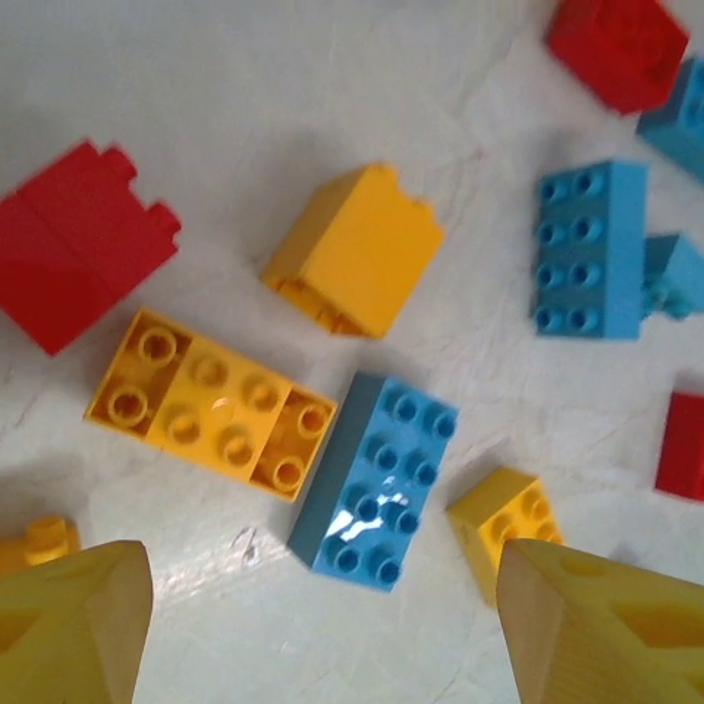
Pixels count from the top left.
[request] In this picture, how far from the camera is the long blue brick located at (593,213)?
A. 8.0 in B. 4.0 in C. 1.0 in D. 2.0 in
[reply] A
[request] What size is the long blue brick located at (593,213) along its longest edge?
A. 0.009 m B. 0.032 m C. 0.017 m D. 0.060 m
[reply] D
